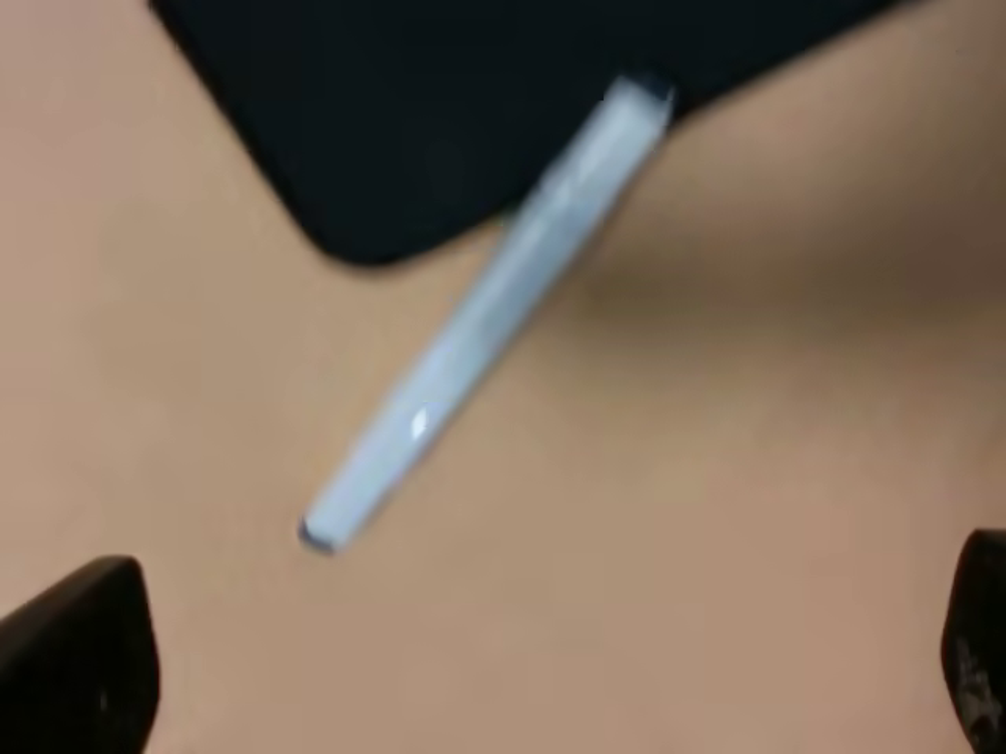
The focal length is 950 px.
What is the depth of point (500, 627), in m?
0.296
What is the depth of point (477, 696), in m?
0.307
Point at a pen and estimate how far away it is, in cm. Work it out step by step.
Position in the image: (467, 336)
Edge pixels: (315, 545), (660, 82)
Size in pixels = √((660 − 315)² + (545 − 82)²) = 577 px
Physical size ≈ 16.1 cm
Distance = focal length × physical size ÷ size in pixels = 950 × 16.1 ÷ 577 = 26.5 cm
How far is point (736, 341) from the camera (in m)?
0.261
